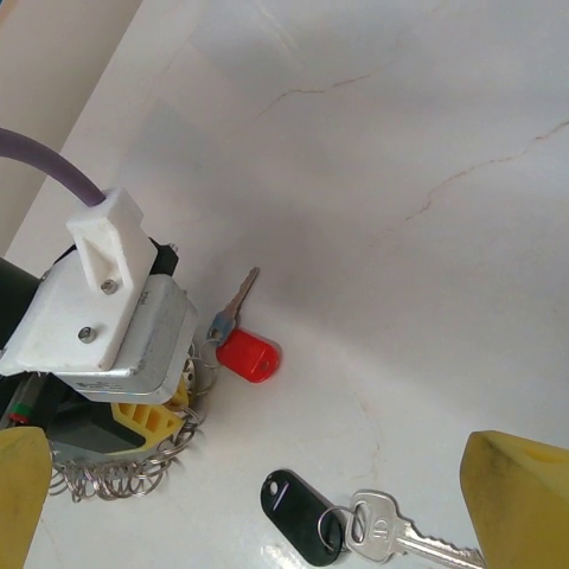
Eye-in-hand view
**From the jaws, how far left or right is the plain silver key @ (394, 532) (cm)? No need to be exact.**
right: 5 centimetres

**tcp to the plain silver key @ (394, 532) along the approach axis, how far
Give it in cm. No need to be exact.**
about 5 centimetres

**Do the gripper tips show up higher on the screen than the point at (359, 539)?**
yes

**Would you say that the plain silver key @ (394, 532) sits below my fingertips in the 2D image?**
yes

